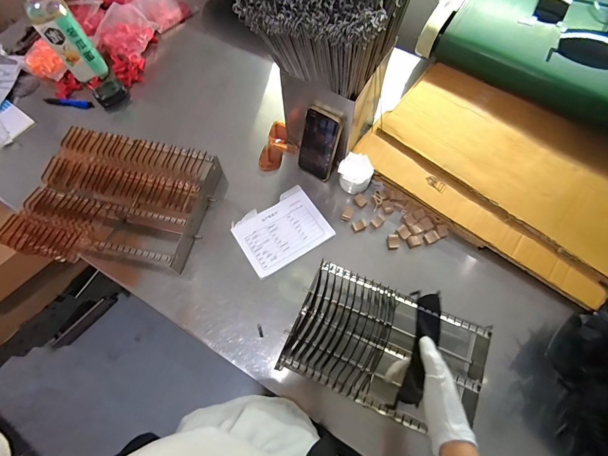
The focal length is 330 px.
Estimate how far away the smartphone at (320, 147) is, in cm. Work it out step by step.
Edges: (327, 110), (312, 175)
Real size across the line of sight ≈ 13.5 cm
Size in pixels = √((327 − 312)² + (175 − 110)²) = 67 px
Depth = focal length × real size / size in pixels = 330 × 13.5 / 67 = 66.5 cm
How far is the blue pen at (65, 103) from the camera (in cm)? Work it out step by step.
Edges: (43, 99), (94, 106)
Real size across the line of sight ≈ 12.6 cm
Size in pixels = √((94 − 43)² + (106 − 99)²) = 51 px
Depth = focal length × real size / size in pixels = 330 × 12.6 / 51 = 81.5 cm
